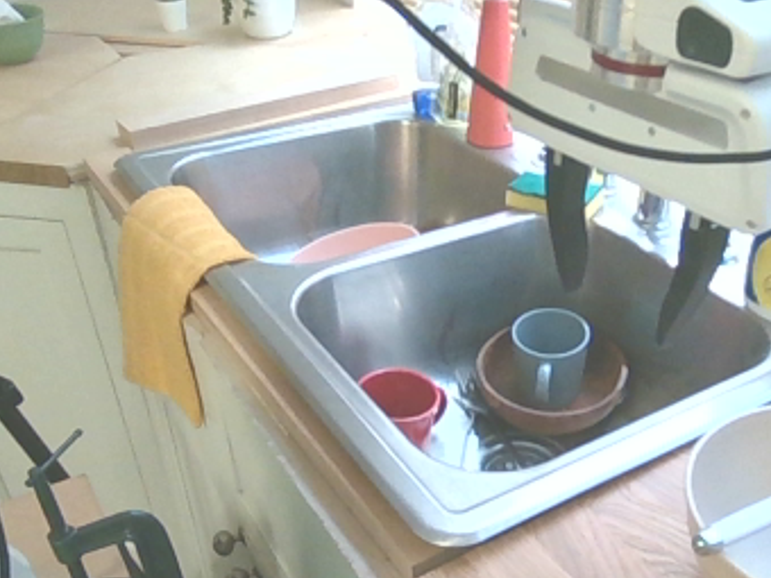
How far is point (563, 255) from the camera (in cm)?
56.6
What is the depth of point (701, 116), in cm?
43.8
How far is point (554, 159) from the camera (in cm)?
54.0
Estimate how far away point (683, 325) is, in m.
0.512
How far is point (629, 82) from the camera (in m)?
0.466
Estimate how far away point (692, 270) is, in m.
0.485
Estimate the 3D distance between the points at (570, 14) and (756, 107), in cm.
13.9
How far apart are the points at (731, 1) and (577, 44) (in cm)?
10.5
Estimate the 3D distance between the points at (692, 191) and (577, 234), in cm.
11.2
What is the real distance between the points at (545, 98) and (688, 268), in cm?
13.1
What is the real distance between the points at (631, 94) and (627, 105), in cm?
0.6
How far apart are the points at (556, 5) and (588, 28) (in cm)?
7.5
